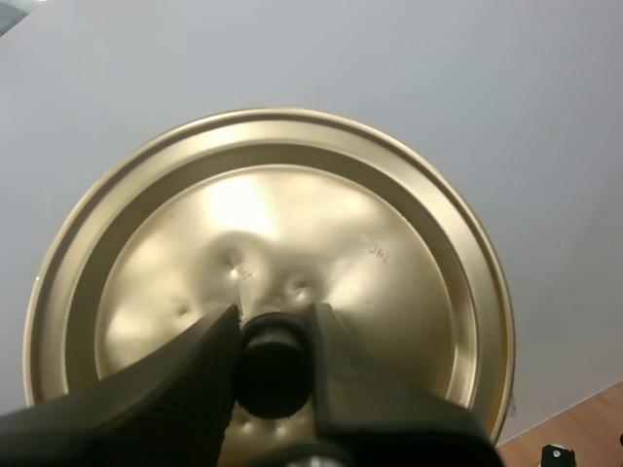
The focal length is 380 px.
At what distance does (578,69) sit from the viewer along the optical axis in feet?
1.284

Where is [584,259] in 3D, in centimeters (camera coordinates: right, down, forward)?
(34.2, 3.5, 48.2)

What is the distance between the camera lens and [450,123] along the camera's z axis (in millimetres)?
396

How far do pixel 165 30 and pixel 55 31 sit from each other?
90mm

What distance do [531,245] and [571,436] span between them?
1.038 feet

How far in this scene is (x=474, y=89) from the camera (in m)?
0.386

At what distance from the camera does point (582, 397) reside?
57.9cm

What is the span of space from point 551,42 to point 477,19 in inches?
3.34

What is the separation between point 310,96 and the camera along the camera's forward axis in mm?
366

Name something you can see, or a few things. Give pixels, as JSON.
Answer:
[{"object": "gold lid", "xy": [292, 214]}]

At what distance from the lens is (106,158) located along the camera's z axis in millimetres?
360

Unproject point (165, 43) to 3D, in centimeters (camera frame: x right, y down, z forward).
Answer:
(-13.5, -16.8, 33.2)

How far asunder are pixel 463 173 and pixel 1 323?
1.741ft

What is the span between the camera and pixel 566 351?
540 mm

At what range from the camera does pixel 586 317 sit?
1.706 feet

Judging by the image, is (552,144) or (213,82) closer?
(213,82)

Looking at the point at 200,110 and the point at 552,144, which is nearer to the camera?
the point at 200,110
